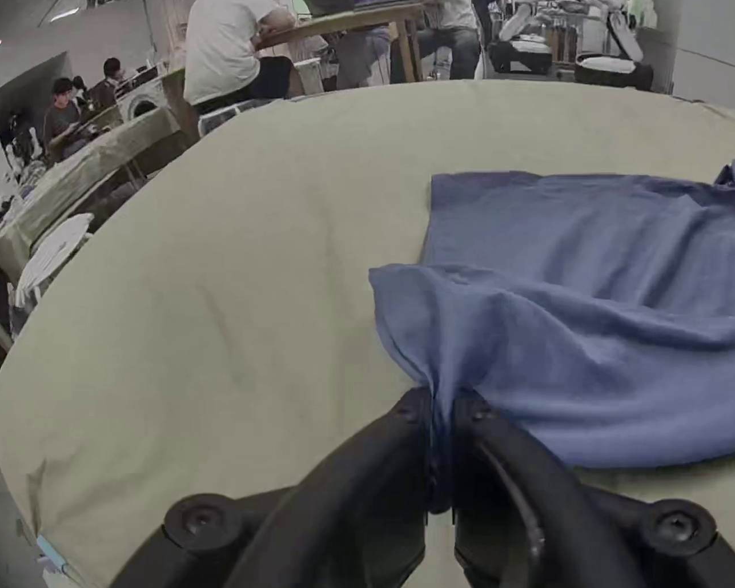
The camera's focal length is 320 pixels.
Query: Pixel x=602, y=166 and pixel x=378, y=367: which of them is farther from the lens? Reply in plain English.
Result: Comparing how far pixel x=602, y=166 and pixel x=378, y=367 are from the camera, the farther is pixel x=602, y=166.
Query: Now determine: pixel x=411, y=189 or pixel x=270, y=434, which is farther from the camera? Reply in plain English.
Result: Of pixel x=411, y=189 and pixel x=270, y=434, the one farther from the camera is pixel x=411, y=189.
Query: how far past pixel x=362, y=403 is pixel x=154, y=180, depth-wise
[cm] Reply in plain English.
Result: The depth gap between pixel x=362, y=403 and the farther pixel x=154, y=180 is 49.4 cm.
Query: Range to pixel x=602, y=21 (cm)? Reply in plain English.
Result: Along the camera's viewing axis, pixel x=602, y=21 is 153.3 cm out.
Query: I'd like to know the distance between pixel x=378, y=367 and pixel x=154, y=180. [cm] Reply in plain English.
Result: The estimated distance from pixel x=154, y=180 to pixel x=378, y=367 is 81.2 cm.
